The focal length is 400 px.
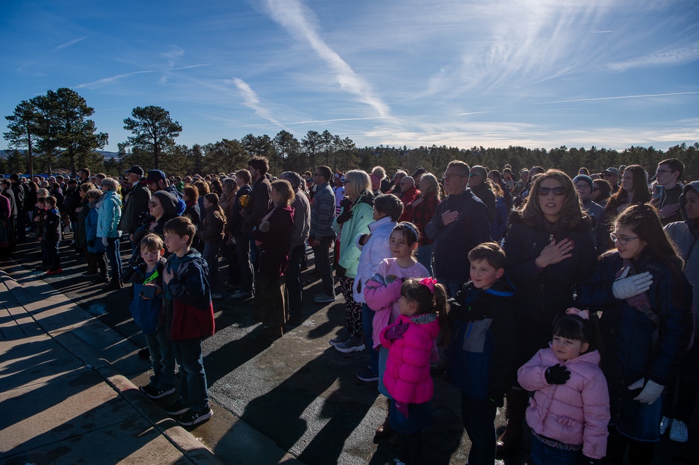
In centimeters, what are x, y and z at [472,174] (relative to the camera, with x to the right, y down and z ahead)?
(175, -82, 565)

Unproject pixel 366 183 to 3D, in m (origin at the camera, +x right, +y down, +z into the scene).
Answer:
(0.21, -0.60, 4.89)

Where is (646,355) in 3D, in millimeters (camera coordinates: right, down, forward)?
(1740, 719, 2324)

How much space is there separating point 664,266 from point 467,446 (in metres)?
1.83

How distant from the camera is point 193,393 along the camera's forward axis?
3.27m

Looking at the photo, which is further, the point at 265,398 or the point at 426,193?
the point at 426,193

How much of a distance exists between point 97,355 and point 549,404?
4.45 m

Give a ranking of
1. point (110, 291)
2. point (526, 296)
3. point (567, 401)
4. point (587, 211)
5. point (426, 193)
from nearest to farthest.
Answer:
1. point (567, 401)
2. point (526, 296)
3. point (587, 211)
4. point (426, 193)
5. point (110, 291)

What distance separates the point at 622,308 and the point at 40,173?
8678 cm

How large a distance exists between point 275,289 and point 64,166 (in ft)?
232

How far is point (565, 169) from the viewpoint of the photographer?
43.8 m

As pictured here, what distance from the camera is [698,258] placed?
3141mm

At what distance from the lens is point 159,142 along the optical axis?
6275 cm

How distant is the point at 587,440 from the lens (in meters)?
2.15

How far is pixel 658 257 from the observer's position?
2340 mm

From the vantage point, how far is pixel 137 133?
61969mm

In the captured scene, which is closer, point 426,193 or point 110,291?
point 426,193

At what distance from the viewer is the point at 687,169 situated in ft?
124

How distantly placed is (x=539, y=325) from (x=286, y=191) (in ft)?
10.2

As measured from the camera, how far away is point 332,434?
3.11 metres

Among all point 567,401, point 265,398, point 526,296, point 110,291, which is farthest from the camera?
point 110,291

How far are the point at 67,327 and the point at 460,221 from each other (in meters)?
5.03

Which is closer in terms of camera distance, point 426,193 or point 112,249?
point 426,193
